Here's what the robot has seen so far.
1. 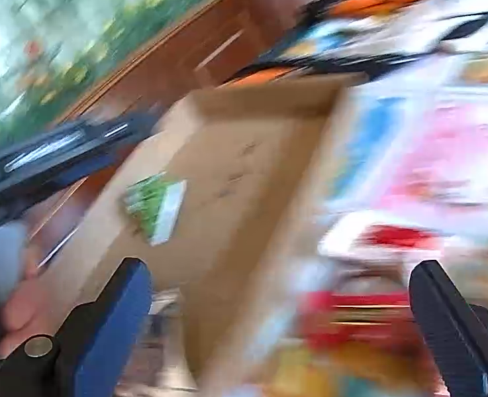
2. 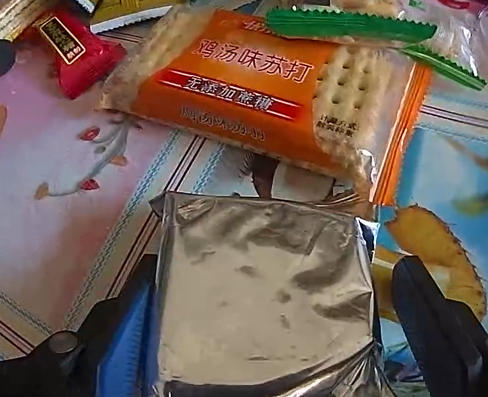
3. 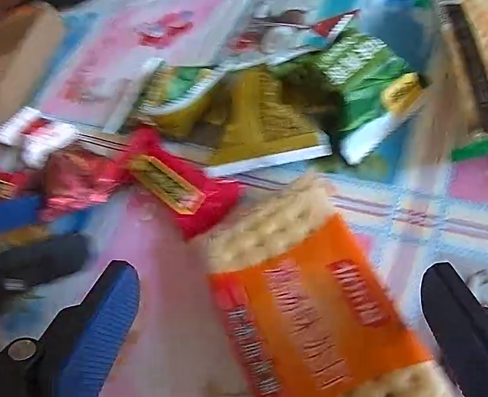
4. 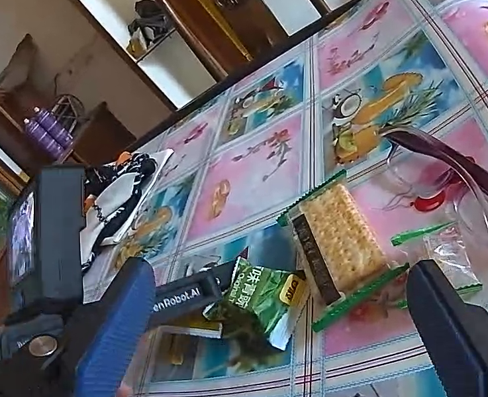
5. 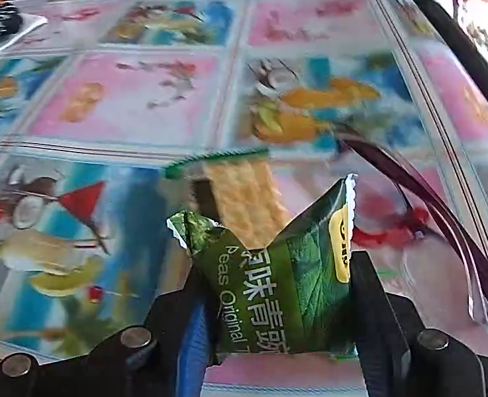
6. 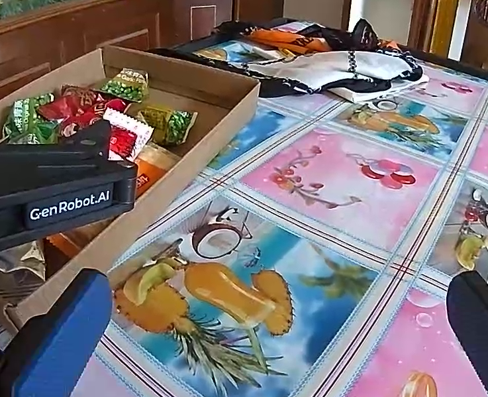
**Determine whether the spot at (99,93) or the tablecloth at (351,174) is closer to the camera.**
the tablecloth at (351,174)

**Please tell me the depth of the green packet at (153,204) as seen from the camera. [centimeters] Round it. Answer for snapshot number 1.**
about 33cm

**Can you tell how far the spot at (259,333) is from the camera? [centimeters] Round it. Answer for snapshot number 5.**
about 10cm

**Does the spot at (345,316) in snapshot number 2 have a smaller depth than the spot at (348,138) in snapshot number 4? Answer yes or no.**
yes

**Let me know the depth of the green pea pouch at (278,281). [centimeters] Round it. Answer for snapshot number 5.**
about 10cm

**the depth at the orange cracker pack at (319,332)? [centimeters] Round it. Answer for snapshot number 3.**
about 12cm

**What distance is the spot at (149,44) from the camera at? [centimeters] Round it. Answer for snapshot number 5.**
about 36cm

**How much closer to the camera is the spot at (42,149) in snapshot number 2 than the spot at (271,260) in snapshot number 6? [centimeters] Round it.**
9cm

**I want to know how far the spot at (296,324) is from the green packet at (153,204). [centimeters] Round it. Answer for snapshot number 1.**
about 17cm

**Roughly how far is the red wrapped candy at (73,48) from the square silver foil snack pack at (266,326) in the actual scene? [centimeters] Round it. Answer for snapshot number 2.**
about 15cm

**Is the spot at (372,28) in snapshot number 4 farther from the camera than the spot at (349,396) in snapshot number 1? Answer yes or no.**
yes

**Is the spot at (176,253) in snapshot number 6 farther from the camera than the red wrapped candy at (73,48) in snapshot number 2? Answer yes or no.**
yes

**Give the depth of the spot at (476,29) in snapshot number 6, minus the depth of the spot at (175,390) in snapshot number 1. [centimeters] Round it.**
72cm

